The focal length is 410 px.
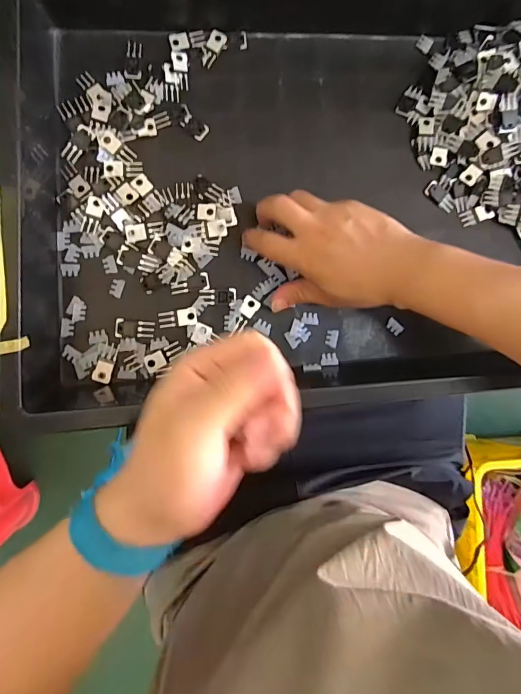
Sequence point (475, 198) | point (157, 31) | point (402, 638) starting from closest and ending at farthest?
point (402, 638) < point (157, 31) < point (475, 198)

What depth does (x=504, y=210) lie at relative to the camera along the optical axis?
0.400 m

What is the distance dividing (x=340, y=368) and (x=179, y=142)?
26.4 cm

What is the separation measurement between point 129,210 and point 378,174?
24.6 centimetres

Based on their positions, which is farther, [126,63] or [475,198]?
[475,198]

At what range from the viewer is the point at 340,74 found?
0.369 metres

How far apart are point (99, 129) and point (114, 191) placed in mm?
59

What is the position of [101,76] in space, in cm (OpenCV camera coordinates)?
(-15.0, -25.6, 33.5)

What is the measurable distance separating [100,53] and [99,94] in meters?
0.043

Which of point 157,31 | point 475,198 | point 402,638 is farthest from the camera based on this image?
point 475,198

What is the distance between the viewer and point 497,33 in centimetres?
36.8

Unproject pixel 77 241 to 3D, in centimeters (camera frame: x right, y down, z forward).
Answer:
(-16.7, -10.0, 35.7)

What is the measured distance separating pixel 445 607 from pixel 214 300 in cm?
28.1

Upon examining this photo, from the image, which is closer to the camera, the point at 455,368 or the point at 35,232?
the point at 35,232

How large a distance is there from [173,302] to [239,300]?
6.1 centimetres

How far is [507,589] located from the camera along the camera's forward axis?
1169 millimetres

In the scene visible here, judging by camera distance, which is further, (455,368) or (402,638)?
(455,368)

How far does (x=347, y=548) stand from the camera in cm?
38.2

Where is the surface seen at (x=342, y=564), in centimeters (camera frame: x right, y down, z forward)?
(6.4, 15.9, 37.0)

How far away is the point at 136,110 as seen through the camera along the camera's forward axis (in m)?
0.338

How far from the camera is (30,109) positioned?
0.318 meters

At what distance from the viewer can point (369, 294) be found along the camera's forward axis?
338 mm

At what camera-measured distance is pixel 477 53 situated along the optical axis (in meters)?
0.363
